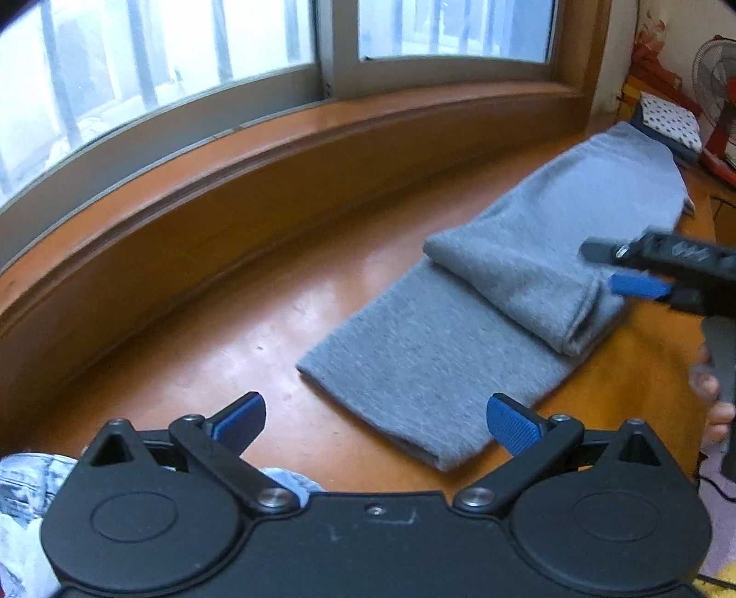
Prompt: Which is closest to the camera between the orange table @ column 221, row 331 and point column 215, row 128?
Response: orange table @ column 221, row 331

Prompt: Estimate depth: the half-folded grey garment @ column 465, row 336. Use inches. Round it. Digits only.
Response: 10

Prompt: Report the depth value at point column 473, row 477. Use inches. Round it. Digits only.
Response: 7

Prompt: Checking: how far is point column 429, row 434 from my camera right now in inches? Round it. Digits only.
Response: 8

Prompt: Along the viewing direction, how far away is point column 598, row 400 in inches? Round it. Digits only.
Response: 9

Prompt: How much is the distance from the orange table @ column 221, row 331 to the half-folded grey garment @ column 465, row 336 in inches? Round it. Digits only.
Response: 8

Prompt: In the actual world, point column 429, row 434 is how far from point column 215, row 128 in inches? Round it. Digits only.
Response: 15

